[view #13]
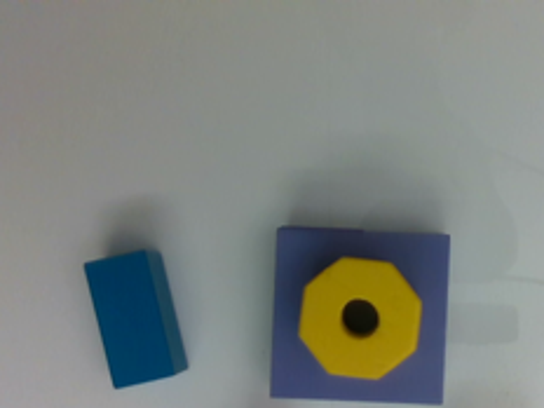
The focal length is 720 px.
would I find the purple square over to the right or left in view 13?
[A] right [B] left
[A] right
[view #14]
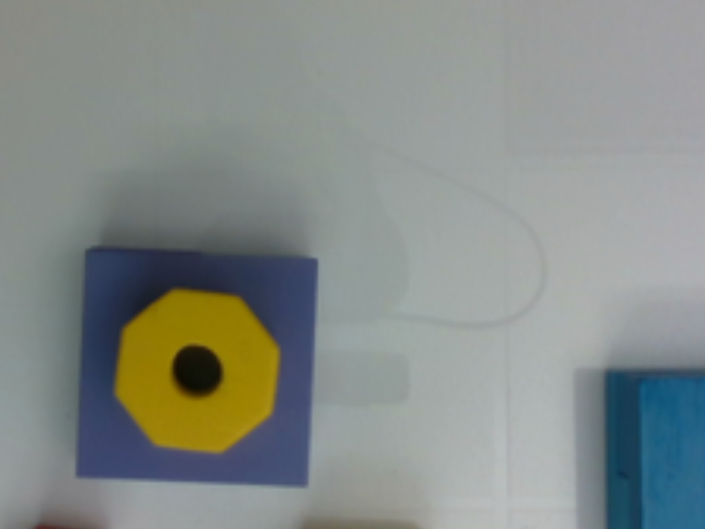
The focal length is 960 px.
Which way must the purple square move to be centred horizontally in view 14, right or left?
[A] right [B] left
[A] right
